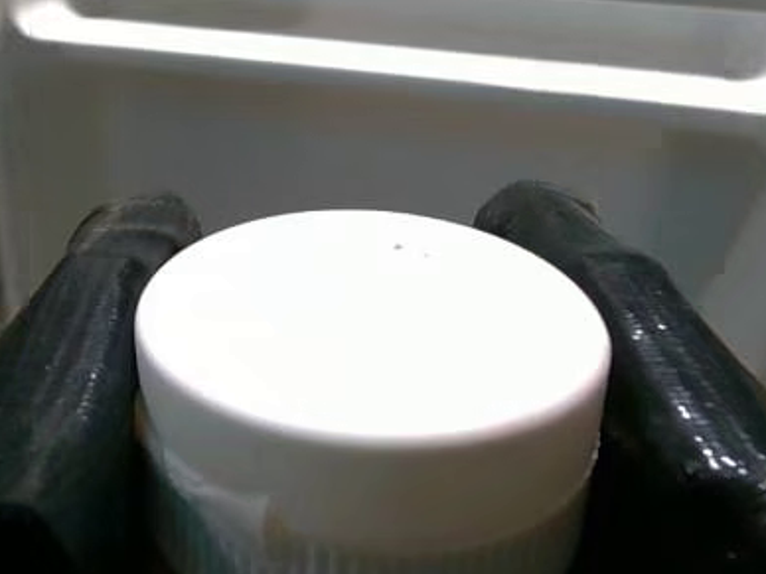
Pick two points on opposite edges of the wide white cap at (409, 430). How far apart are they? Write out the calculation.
True span ≈ 3.5 cm
Endpoints: (143, 430), (599, 430)
Apparent span = 599 − 143 = 456 px
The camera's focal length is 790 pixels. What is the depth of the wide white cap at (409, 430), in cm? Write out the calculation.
Depth = focal length × true span ÷ apparent span = 790 × 3.5 ÷ 456 = 6.1 cm
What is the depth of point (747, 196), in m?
0.301
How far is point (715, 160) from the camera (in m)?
0.304
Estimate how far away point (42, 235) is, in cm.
41.3
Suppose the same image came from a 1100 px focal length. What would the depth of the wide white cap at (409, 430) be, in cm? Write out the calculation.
Depth = focal length × true span ÷ apparent span = 1100 × 3.5 ÷ 456 = 8.4 cm
